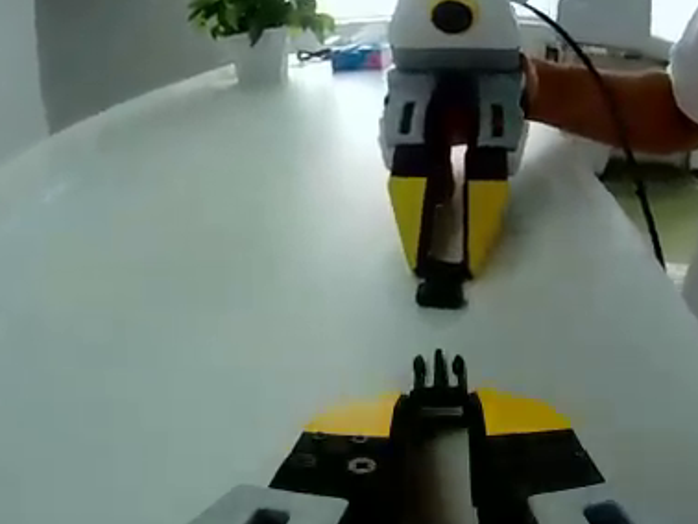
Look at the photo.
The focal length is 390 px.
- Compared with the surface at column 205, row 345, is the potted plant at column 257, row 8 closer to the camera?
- No.
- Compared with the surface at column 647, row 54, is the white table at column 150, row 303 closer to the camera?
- Yes.
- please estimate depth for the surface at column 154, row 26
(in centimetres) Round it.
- Approx. 206 cm.
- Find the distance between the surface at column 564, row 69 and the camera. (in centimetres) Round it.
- Approx. 27 cm.
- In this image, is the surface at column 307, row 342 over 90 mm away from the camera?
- Yes.
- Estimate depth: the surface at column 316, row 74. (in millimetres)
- Approx. 879 mm.
